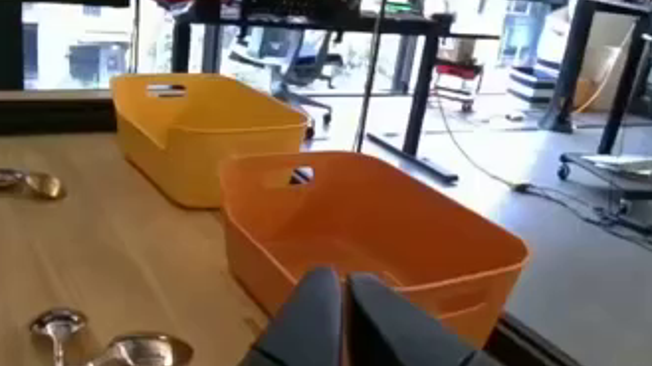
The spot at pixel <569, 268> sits 2.612 m from the camera.
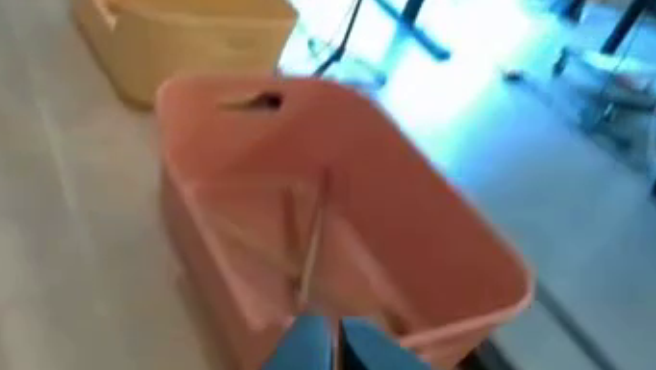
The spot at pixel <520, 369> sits 0.342 m from the camera.
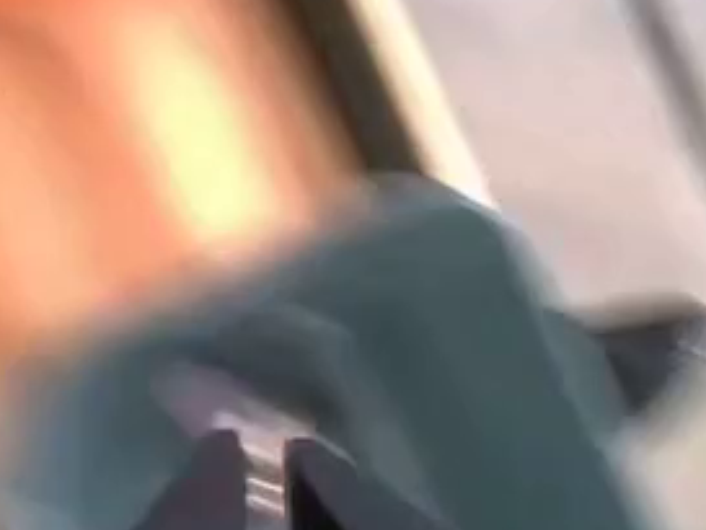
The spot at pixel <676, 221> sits 1.641 m from the camera.
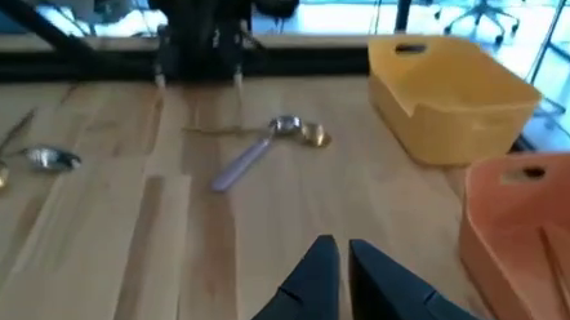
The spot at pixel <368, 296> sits 0.079 m from the camera.
